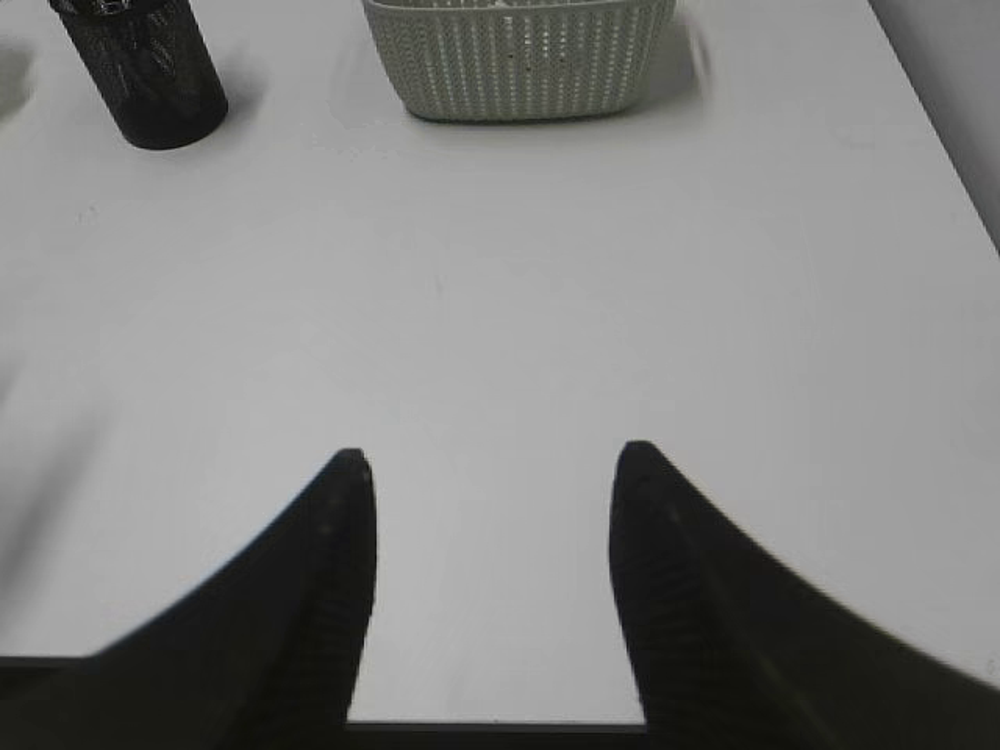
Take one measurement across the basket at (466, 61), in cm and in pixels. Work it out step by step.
Real size ≈ 16.6 cm
Edges: (382, 60), (649, 60)
Apparent size = 649 - 382 = 267 px
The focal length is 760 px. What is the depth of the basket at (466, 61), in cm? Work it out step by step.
Depth = focal length · real size / apparent size = 760 · 16.6 / 267 = 47.3 cm
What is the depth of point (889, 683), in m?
0.063
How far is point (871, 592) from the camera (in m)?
0.312
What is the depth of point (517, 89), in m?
0.484
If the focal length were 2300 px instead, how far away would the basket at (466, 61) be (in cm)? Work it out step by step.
Depth = focal length · real size / apparent size = 2300 · 16.6 / 267 = 143.0 cm
